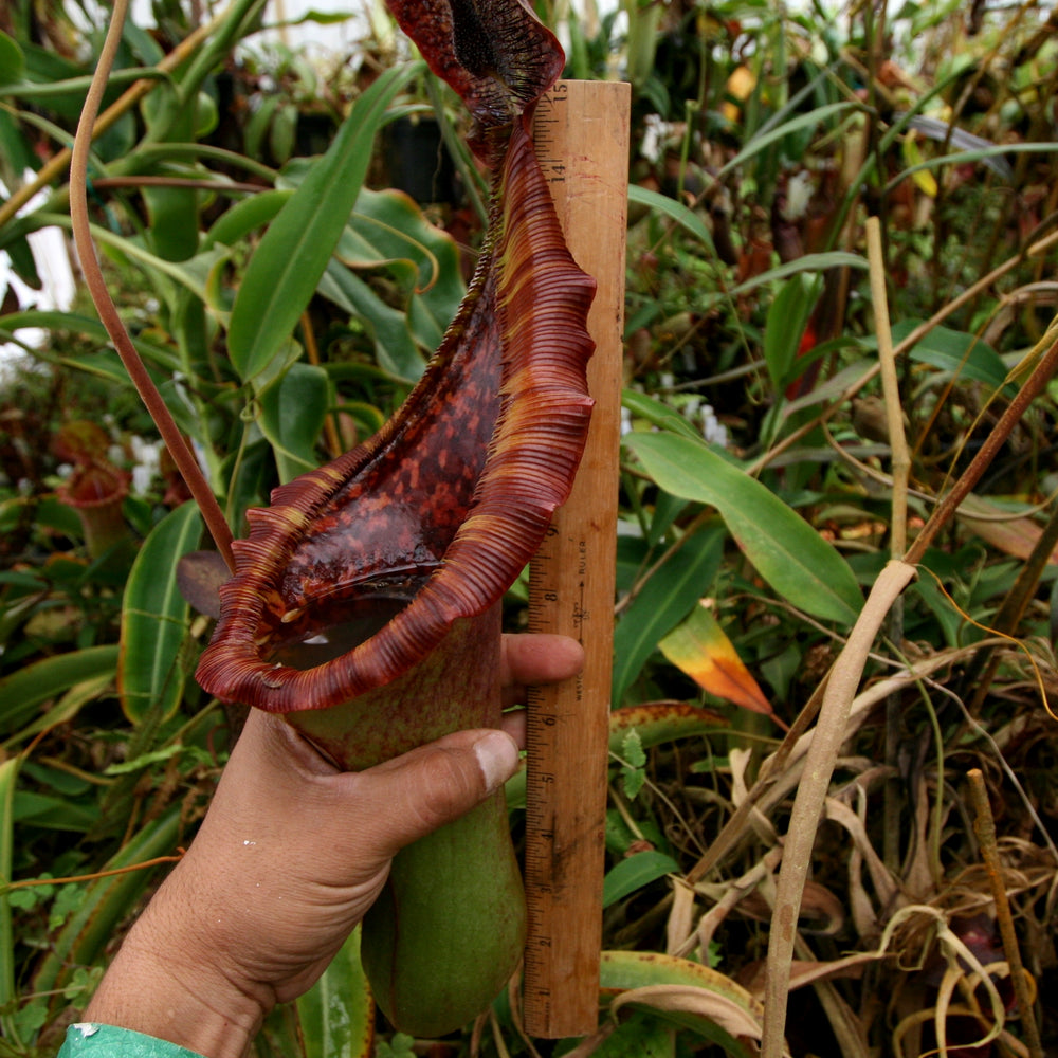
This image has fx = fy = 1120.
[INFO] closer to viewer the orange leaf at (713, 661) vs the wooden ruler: The wooden ruler
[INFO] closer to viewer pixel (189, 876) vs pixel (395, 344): Pixel (189, 876)
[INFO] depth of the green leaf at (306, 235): 55.2 cm
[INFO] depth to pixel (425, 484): 48.4 cm
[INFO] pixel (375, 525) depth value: 48.5 cm
